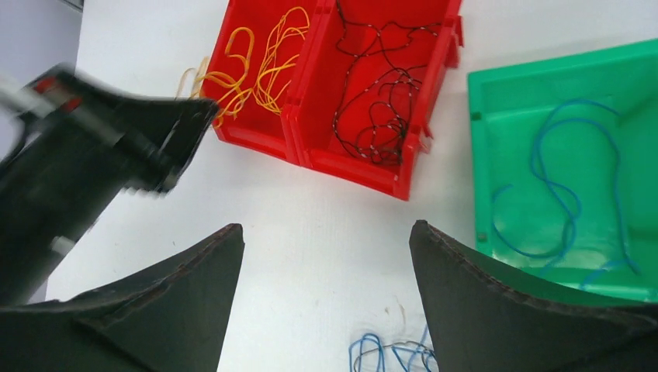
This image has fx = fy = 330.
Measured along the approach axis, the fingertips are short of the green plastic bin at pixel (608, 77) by 12.3 centimetres.
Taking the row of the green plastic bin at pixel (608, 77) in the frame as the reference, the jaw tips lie below it.
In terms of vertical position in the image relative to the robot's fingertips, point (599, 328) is further down.
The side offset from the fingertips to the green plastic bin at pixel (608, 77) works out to 19.9 centimetres right.
